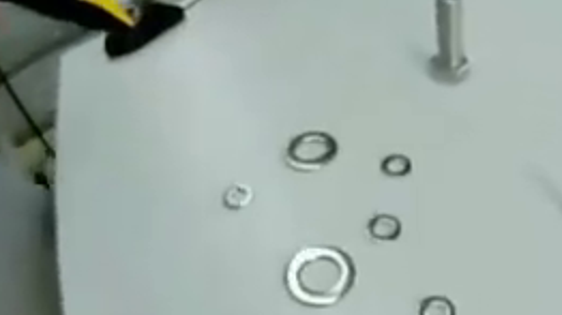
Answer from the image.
<question>Suppose a cable pulls the small washer seen at (318, 298) and the small grey metal bolt seen at (451, 63) toward the lens at the same speed. Does the small washer seen at (318, 298) arrive first?</question>
<answer>yes</answer>
<question>Rotate this image 180 degrees: would the small grey metal bolt seen at (451, 63) then appear lower than the small washer seen at (318, 298)?</question>
<answer>yes</answer>
<question>If this photo were flipped upside down, would the small grey metal bolt seen at (451, 63) appear below the small washer seen at (318, 298)?</question>
<answer>yes</answer>
<question>Which way should the camera pan to push the small grey metal bolt seen at (451, 63) further from the centre of the view, left or right?</question>
<answer>left</answer>
<question>If the small grey metal bolt seen at (451, 63) and the small washer seen at (318, 298) traded places, would the small washer seen at (318, 298) end up to the right or left of the small grey metal bolt seen at (451, 63)?</question>
<answer>right</answer>
<question>Does the small washer seen at (318, 298) miss out on being the more distant of it and the small grey metal bolt seen at (451, 63) from the lens?</question>
<answer>yes</answer>
